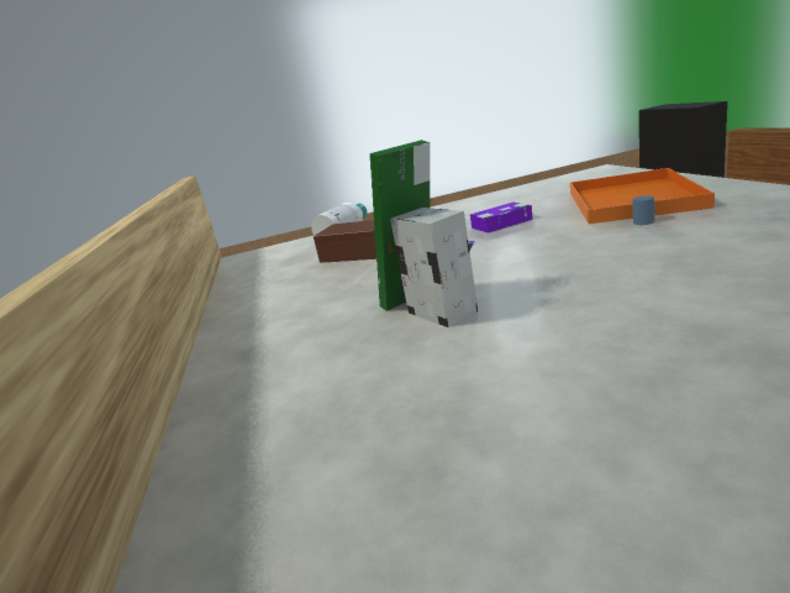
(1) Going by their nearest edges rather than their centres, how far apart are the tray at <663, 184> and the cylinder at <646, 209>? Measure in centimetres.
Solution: 1.1
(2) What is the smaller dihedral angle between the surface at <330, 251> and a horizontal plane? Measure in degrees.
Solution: 90
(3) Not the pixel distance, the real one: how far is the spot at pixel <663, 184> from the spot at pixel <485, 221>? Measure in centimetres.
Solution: 31.2
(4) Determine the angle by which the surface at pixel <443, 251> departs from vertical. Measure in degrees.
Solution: 0
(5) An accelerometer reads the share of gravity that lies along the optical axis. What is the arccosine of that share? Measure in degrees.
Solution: 69
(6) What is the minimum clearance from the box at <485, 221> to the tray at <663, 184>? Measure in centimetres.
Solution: 7.2
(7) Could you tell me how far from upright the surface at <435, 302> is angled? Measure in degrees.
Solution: 0
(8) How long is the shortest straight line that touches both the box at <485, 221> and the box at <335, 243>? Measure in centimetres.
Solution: 12.5
